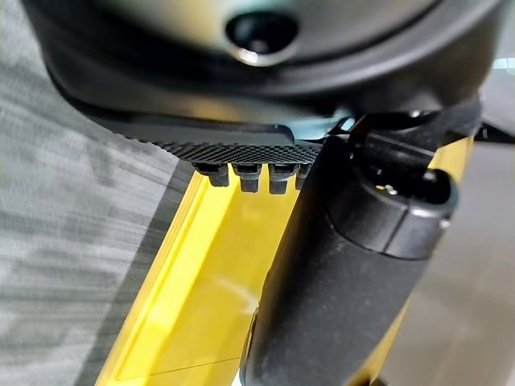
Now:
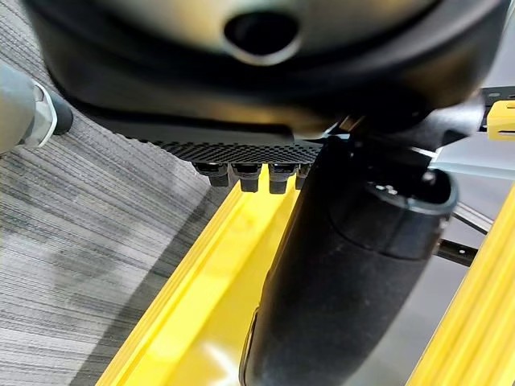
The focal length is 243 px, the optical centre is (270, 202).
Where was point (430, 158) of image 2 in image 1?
on the gripper
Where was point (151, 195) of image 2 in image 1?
hidden
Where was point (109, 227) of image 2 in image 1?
[126, 143]
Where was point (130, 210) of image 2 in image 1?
hidden
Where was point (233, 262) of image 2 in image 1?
hidden
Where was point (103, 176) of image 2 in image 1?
hidden
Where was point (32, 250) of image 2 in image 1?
[67, 165]
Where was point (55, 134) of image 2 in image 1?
hidden
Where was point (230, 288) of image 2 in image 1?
hidden
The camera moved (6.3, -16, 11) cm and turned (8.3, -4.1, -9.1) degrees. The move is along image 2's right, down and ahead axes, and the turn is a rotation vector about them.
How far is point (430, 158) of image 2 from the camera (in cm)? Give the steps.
In image 1: it moves with the camera, so can't triangulate
Estimated depth ≈ 6.3 cm
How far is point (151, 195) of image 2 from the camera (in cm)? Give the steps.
In image 1: hidden, so can't triangulate
Estimated depth ≈ 56.1 cm
